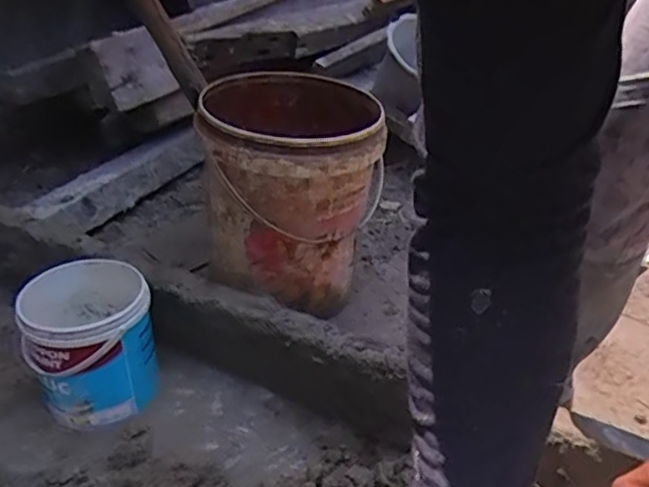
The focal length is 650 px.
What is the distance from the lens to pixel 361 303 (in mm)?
1268

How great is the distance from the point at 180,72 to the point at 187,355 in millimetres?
586

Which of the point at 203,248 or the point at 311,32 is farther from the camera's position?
the point at 311,32

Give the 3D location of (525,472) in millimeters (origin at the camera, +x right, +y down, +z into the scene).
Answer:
(116, 132, 370)

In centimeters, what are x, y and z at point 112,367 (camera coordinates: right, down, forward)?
(-29.7, 17.3, 90.3)

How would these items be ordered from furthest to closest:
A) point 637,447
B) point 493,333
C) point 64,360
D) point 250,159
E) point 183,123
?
point 183,123 → point 250,159 → point 64,360 → point 637,447 → point 493,333

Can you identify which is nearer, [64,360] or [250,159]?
[64,360]

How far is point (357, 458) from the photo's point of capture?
94.0 centimetres

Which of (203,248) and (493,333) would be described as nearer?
(493,333)

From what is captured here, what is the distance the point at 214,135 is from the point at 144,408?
431mm

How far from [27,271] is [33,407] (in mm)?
314

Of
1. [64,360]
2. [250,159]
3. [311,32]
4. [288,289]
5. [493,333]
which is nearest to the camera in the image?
[493,333]

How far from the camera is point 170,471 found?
2.817ft

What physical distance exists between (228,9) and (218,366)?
115.5 cm

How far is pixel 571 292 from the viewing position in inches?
14.97

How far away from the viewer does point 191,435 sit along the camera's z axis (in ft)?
3.066

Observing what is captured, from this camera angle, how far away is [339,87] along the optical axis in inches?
48.35

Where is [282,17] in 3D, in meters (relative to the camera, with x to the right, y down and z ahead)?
(-0.119, -0.635, 1.838)

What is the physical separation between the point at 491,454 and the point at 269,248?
0.731 metres

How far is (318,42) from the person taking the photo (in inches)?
71.34

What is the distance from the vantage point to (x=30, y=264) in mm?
1207

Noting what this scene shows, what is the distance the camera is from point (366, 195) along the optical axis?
1.108 meters

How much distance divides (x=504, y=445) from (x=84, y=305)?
2.649ft
